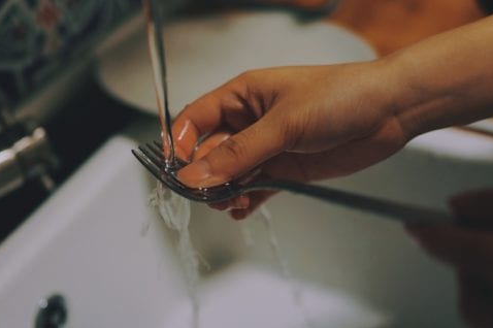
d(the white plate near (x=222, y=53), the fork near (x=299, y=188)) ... 0.23 m
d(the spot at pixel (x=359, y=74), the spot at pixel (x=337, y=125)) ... 0.03 m
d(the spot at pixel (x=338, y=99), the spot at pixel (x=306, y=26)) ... 0.22 m
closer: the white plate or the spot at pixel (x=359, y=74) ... The spot at pixel (x=359, y=74)
